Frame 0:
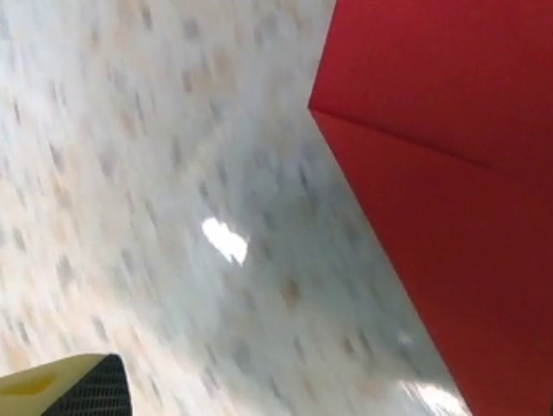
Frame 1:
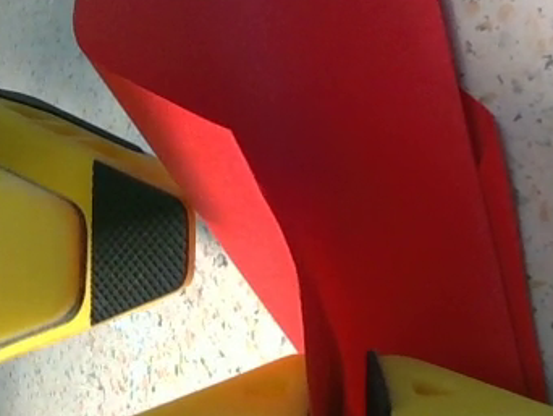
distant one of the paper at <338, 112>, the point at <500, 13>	The paper at <338, 112>.
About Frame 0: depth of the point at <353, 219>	101 mm.
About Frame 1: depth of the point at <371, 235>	108 mm.
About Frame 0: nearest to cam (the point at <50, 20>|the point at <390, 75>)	The point at <390, 75>.
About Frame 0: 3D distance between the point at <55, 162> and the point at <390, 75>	67 mm.
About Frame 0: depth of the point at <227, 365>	116 mm.
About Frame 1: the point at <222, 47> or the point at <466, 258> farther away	The point at <222, 47>.
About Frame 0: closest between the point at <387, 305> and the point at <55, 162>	The point at <387, 305>.
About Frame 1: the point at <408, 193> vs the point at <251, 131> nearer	The point at <408, 193>.
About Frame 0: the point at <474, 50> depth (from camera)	85 mm.
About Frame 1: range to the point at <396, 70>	103 mm.
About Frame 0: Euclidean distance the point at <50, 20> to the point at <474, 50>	77 mm.
